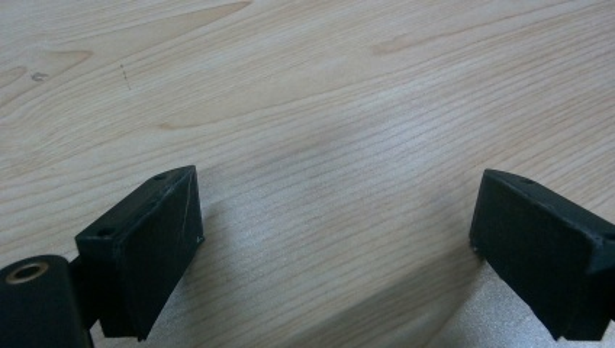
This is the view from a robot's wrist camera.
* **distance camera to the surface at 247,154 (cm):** 11.1
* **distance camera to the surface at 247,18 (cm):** 14.2
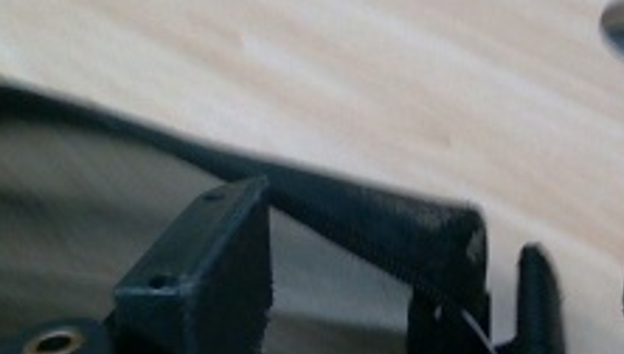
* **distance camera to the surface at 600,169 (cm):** 20.2
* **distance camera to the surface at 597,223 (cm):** 19.0
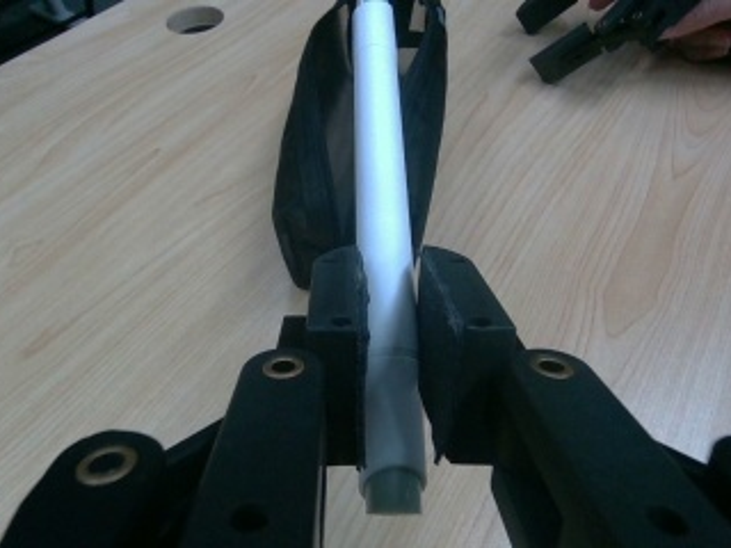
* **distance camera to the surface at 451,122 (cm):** 33.1
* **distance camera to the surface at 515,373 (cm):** 7.4
